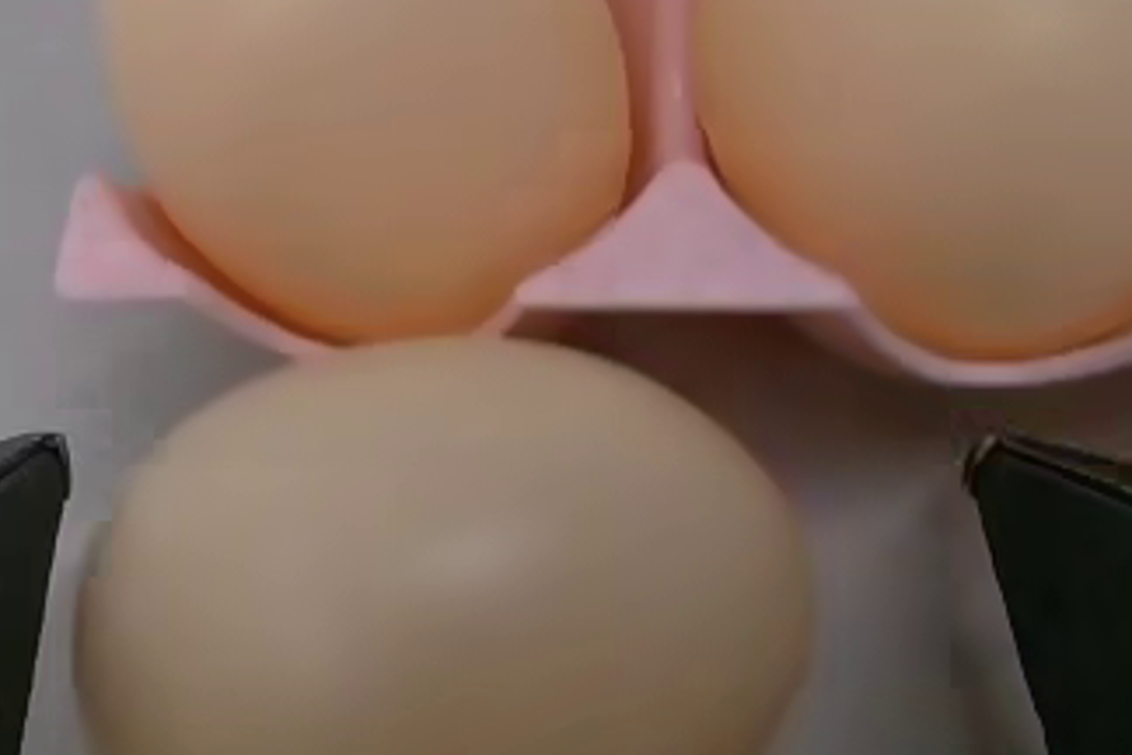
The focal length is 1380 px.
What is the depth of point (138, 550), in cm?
8.3
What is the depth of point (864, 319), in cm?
8.7
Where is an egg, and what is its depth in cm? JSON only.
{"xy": [441, 627], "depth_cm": 7.5}
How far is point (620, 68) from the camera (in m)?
0.10
